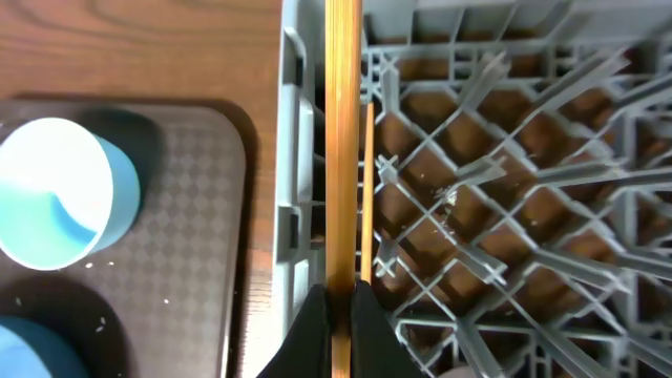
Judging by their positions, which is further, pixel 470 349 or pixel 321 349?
pixel 470 349

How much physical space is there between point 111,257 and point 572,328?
1.227 ft

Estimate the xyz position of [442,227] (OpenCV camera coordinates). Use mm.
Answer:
(76, 28, 237)

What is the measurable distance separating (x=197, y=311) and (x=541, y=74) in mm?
330

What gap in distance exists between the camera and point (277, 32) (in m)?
0.293

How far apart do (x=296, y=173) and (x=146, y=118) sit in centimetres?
20.0

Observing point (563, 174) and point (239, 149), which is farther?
point (239, 149)

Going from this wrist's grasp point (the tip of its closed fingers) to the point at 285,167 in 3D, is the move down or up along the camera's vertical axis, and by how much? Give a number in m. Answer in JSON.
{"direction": "up", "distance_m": 0.046}

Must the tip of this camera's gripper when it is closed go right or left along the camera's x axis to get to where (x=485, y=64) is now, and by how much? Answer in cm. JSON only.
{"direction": "right", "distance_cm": 8.0}

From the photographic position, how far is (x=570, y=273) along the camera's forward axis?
19.2 centimetres

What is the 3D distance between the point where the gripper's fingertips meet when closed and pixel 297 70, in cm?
14.7

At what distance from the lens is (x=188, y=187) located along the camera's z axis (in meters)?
0.299

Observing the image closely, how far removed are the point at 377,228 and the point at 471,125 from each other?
0.105 m

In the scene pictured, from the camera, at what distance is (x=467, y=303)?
25.0 cm

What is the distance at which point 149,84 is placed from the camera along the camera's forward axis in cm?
31.3

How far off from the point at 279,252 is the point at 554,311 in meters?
0.197

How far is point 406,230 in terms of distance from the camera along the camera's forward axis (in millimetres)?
244

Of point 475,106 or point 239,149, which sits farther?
point 239,149

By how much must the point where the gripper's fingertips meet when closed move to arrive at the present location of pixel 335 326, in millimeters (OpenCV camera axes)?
(1, 0, -8)

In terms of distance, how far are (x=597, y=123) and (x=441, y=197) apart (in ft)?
0.393

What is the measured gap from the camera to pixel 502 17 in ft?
0.712

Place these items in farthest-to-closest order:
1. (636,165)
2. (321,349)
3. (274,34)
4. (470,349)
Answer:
1. (274,34)
2. (636,165)
3. (470,349)
4. (321,349)

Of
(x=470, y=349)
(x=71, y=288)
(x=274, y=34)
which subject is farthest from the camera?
(x=71, y=288)

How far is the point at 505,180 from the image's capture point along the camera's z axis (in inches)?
9.69

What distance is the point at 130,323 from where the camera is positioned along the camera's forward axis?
30.1 centimetres

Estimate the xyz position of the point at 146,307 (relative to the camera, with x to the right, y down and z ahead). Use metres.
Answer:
(-0.165, 0.106, 0.299)

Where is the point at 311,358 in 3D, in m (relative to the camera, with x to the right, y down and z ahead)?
(-0.004, 0.029, 0.057)
